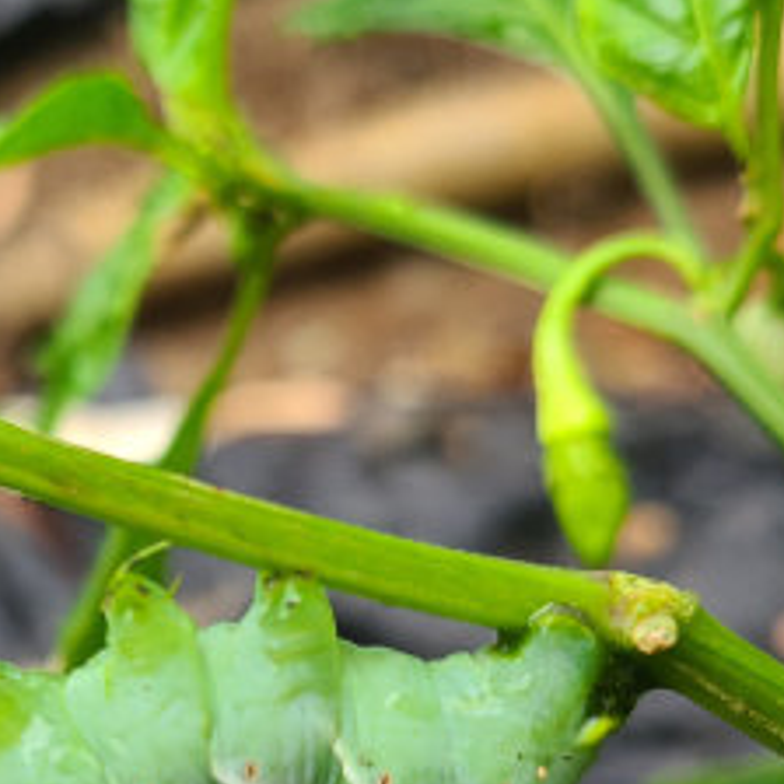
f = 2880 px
The leaf stem at x=180, y=442 sits 217 millimetres from the camera.
